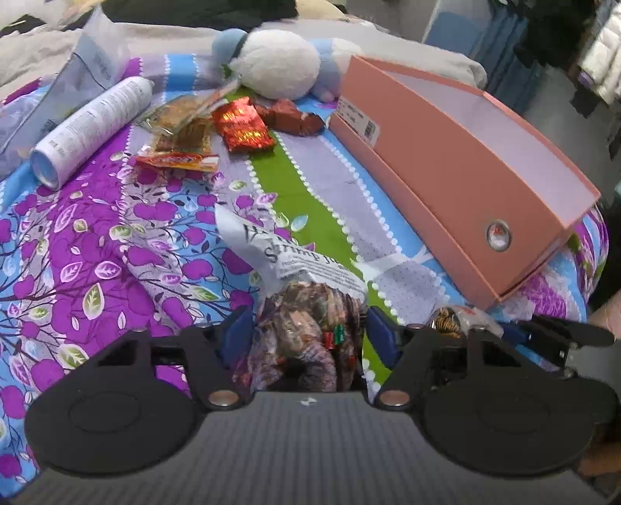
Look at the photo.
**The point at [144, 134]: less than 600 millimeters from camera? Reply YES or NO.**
YES.

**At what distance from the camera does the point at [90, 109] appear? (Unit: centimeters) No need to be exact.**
Roughly 23 centimeters from the viewpoint.

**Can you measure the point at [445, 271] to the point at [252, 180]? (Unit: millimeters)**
Roughly 211 millimeters in a straight line.

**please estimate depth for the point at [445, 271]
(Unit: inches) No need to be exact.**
I'd estimate 10 inches.

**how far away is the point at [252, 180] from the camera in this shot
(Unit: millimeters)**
288 millimeters.

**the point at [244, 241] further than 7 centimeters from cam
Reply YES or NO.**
YES.

